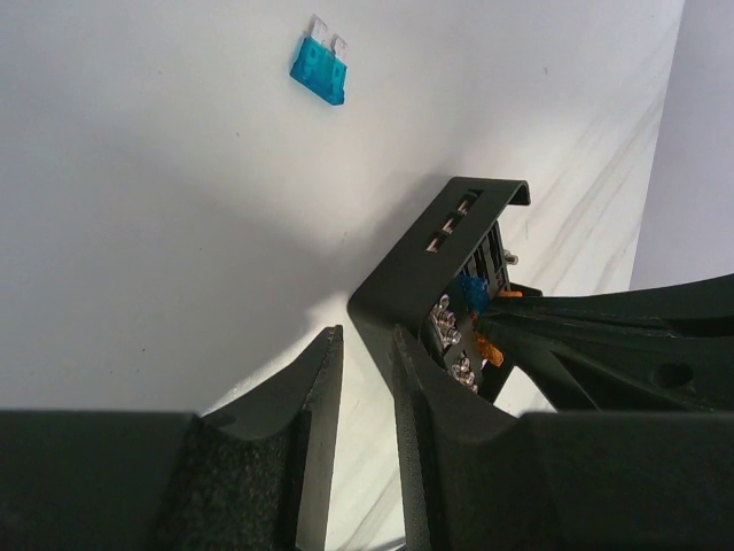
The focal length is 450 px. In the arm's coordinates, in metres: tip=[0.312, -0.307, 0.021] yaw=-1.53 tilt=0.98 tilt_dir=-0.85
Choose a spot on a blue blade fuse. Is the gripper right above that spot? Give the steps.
Blue blade fuse: pixel (319, 69)
Spot straight below the gripper: (348, 331)
Error right in the picture ≈ 0.001 m
Error up in the picture ≈ 0.080 m
Picture right, in the arm's axes = (cos(yaw), sin(yaw)) = (cos(-1.53), sin(-1.53)) = (0.041, -0.999)
Picture up, in the arm's axes = (-sin(yaw), cos(yaw)) = (0.999, 0.041)
Move = error right × picture right + error up × picture up = 0.001 × (0.041, -0.999) + 0.080 × (0.999, 0.041) = (0.080, 0.002) m
Target = tip + move = (0.312, -0.307) + (0.080, 0.002) = (0.392, -0.305) m
Length of the move = √(0.080² + 0.002²) = 0.080 m
Lined up (within 0.02 m)? 0.080 ≥ 0.02, so no
